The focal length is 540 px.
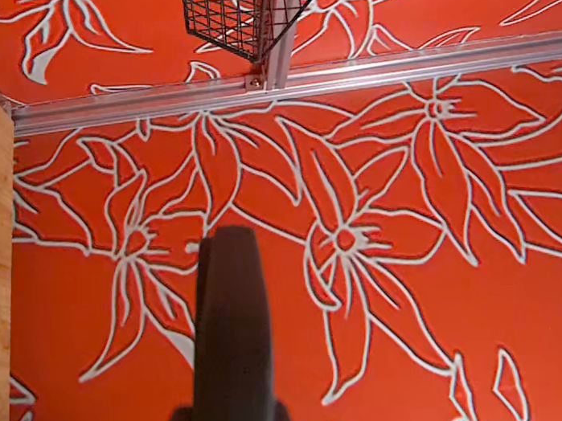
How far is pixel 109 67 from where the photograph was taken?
0.72 metres

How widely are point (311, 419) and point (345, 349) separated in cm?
9.3

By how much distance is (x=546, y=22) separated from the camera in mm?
843

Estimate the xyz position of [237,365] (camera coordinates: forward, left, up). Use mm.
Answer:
(75, 6, -18)

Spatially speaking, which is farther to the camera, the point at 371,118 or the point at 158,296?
the point at 371,118

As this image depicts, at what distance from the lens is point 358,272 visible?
0.80 metres

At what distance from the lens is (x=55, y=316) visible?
0.75m

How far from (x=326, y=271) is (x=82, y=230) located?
0.35 m

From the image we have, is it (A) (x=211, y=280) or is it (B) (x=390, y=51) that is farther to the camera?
(B) (x=390, y=51)

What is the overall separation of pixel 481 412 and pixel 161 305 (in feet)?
1.42

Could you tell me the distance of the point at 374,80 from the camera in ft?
2.83

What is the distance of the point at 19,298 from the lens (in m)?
0.75

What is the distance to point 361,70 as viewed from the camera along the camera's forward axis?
0.85 meters

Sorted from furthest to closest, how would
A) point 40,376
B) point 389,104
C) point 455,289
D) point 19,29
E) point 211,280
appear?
point 389,104
point 455,289
point 40,376
point 19,29
point 211,280

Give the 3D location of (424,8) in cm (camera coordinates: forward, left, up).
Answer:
(73.5, -19.3, 26.1)

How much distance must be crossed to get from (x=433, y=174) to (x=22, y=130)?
0.63m

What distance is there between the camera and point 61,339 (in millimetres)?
744

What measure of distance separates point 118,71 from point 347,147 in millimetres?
359

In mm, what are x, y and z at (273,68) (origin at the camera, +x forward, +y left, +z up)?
(769, 12, 195)

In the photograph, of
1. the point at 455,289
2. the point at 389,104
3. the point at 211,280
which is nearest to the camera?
the point at 211,280

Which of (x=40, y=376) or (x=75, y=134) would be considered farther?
(x=75, y=134)

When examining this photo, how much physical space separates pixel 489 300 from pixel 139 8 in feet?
1.94

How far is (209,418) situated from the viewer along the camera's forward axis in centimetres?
7.3
